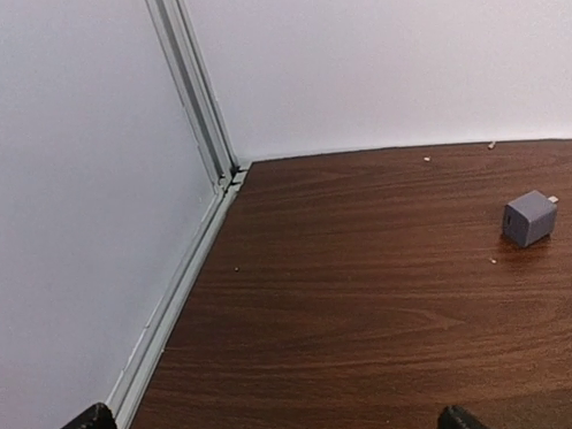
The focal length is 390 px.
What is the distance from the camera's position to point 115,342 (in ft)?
0.857

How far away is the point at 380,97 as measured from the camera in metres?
0.417

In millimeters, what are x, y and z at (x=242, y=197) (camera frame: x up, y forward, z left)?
(18, 406, 46)

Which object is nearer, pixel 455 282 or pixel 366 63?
pixel 455 282

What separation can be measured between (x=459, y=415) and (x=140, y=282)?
0.907 ft

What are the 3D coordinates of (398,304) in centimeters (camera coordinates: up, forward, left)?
(-5.9, 24.6, -7.5)

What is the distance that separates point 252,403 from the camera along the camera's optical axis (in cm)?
20.9

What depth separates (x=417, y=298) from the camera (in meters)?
0.245

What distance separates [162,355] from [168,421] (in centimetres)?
5.5

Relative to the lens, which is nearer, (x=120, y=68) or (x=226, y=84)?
(x=120, y=68)

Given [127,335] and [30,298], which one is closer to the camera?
[30,298]

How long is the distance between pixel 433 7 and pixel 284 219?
0.882 ft

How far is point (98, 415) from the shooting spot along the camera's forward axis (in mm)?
81

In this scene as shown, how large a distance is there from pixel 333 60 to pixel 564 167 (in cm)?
27.0

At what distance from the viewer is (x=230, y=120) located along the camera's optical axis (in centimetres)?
47.4

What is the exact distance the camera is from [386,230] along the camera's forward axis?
12.20 inches

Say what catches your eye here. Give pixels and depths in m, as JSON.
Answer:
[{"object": "small grey cube", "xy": [531, 219], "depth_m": 0.240}]

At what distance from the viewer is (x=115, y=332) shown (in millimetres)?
263
